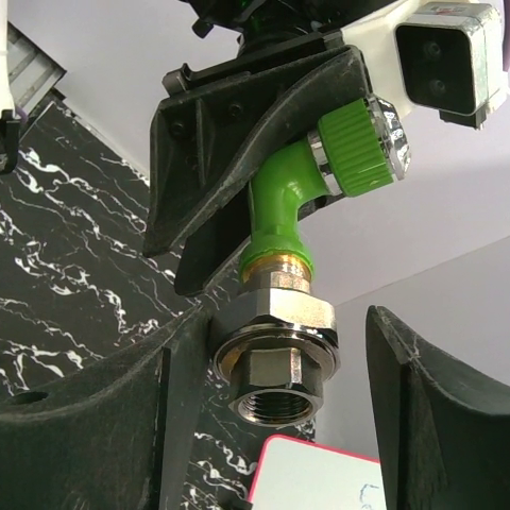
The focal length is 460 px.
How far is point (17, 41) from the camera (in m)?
0.684
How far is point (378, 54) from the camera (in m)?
0.215
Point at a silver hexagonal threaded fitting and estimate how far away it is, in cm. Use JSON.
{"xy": [276, 360], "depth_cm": 12.8}
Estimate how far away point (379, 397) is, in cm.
11.4
